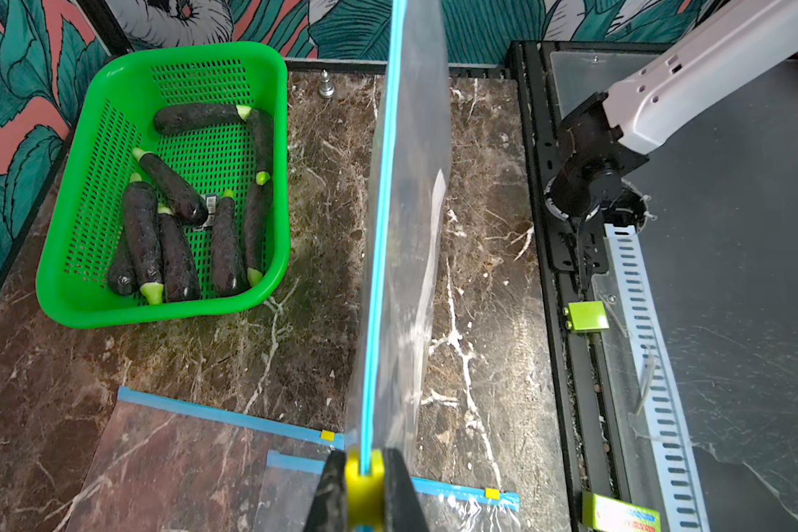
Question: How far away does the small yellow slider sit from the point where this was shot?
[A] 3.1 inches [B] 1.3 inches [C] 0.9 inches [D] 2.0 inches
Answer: A

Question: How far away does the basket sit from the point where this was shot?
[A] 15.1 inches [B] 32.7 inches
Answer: A

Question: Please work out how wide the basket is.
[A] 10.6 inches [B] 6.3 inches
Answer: A

